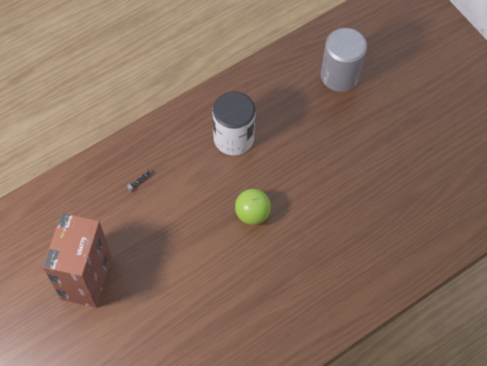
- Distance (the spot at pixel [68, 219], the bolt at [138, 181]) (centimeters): 22
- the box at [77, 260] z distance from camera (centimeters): 137
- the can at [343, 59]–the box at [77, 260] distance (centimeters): 59
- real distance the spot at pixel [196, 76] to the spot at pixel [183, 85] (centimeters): 5
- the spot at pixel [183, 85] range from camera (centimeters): 241
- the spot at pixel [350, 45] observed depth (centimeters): 161
